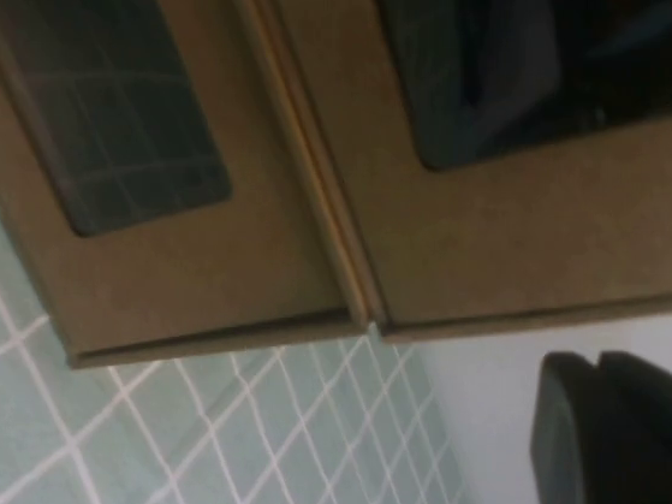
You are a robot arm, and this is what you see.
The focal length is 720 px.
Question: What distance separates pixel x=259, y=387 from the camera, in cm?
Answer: That's 41.3 cm.

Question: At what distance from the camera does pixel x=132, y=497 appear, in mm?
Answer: 314 mm from the camera.

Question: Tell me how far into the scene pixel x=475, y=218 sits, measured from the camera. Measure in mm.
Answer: Roughly 210 mm.

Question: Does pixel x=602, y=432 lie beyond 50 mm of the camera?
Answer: yep

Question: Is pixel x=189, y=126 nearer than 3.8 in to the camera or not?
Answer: nope

